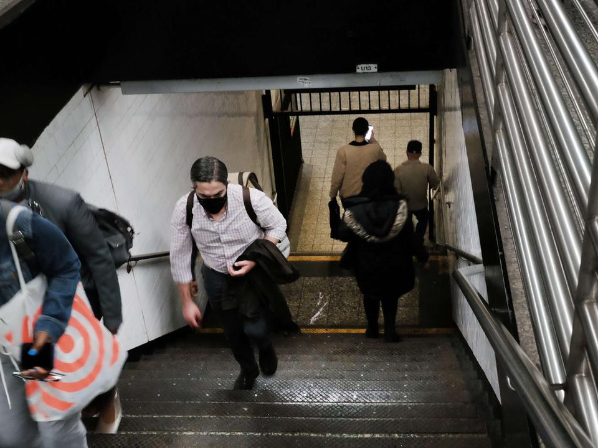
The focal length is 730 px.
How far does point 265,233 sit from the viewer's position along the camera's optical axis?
12.7ft

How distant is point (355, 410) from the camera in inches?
152

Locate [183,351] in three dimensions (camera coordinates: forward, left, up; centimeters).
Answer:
(569, 89, -99)

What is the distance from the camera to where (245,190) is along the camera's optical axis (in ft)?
12.3

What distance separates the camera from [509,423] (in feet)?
6.92

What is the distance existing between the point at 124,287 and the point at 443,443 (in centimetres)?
263

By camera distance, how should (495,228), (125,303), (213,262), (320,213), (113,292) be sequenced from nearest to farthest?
(495,228) < (113,292) < (213,262) < (125,303) < (320,213)

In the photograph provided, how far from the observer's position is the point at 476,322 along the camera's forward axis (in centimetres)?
423

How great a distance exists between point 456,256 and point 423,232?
38cm

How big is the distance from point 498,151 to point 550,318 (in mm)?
889

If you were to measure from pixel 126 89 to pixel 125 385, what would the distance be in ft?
6.54

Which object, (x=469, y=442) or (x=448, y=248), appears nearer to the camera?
(x=469, y=442)

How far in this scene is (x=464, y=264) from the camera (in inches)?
211

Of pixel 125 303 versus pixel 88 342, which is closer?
pixel 88 342

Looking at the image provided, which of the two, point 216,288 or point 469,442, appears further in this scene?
point 216,288

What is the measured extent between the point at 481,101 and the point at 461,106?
20.2 inches

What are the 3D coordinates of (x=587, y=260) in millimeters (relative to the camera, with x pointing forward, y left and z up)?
(1194, -481, -61)

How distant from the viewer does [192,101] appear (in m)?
6.69

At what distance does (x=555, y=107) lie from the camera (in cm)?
140

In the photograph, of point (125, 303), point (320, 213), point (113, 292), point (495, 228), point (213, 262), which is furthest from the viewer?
point (320, 213)

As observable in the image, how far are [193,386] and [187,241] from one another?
1.09m

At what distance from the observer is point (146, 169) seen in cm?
548

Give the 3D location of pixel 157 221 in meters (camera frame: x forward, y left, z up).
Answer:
(5.83, 1.12, 0.02)
